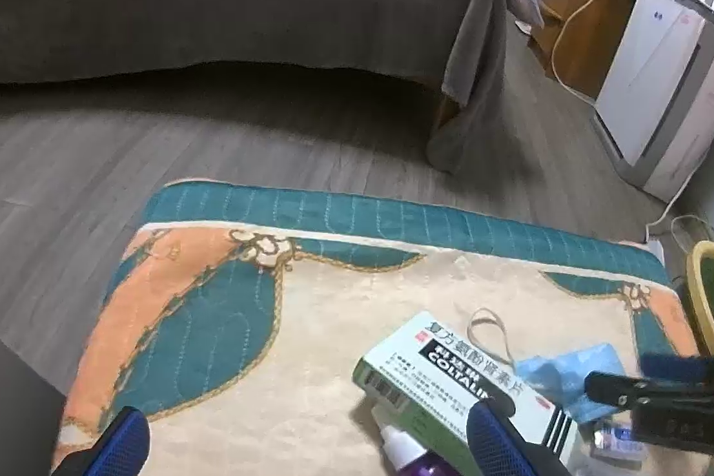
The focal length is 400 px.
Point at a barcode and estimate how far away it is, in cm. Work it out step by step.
Position in the image: (375, 382)
Edge pixels: (366, 375), (404, 404)
Size in pixels = √((404 - 366)² + (404 - 375)²) = 48 px
Real size ≈ 2.4 cm
Distance from the camera = focal length · real size / size in pixels = 400 · 2.4 / 48 = 20.0 cm
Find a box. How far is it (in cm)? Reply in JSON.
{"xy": [425, 370], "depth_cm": 19.9}
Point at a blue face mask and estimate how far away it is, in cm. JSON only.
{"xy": [558, 378], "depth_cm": 20.8}
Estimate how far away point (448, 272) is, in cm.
27.5
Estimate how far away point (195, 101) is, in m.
0.823
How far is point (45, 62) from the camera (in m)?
0.773
